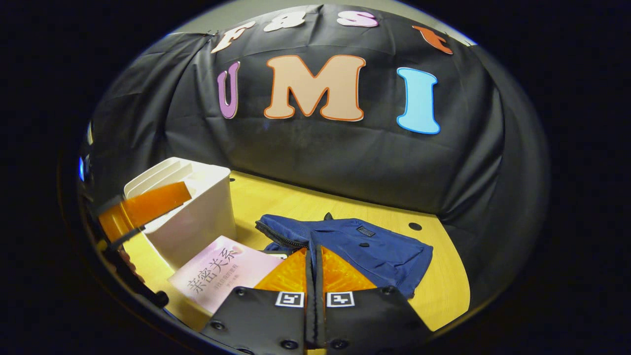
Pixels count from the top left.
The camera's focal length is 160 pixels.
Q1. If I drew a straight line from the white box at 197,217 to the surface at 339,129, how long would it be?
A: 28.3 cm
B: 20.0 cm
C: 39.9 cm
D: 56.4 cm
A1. D

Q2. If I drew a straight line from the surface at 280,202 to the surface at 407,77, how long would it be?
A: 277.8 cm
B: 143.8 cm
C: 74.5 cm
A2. C

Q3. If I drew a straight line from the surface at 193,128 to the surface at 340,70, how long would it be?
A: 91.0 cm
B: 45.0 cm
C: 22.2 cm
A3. A

